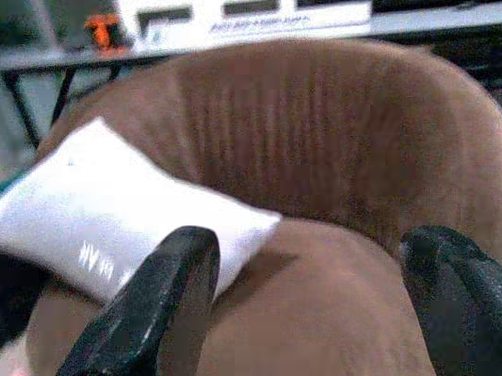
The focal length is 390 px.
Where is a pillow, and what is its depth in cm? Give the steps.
Pixel: (94, 207)
Edge pixels: (89, 295), (158, 168)
Span in the image = sqrt((158 - 89)**2 + (295 - 168)**2) = 145 px
Real span ~ 21.9 cm
Distance = focal length * real span / span in the image = 390 * 21.9 / 145 = 58.9 cm
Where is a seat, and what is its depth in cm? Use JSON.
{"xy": [370, 141], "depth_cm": 70.0}
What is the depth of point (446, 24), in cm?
89.3
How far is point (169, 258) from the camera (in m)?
0.077
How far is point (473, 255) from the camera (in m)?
0.077
